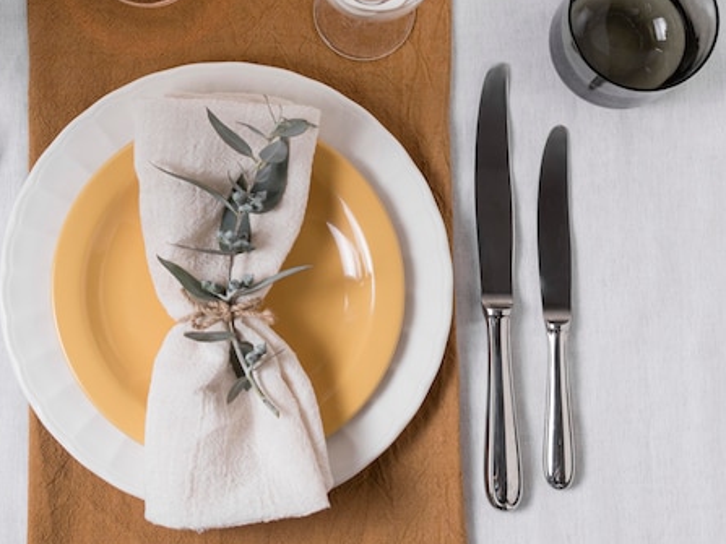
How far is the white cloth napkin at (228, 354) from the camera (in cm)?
63.6
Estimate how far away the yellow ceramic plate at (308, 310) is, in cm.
68.8
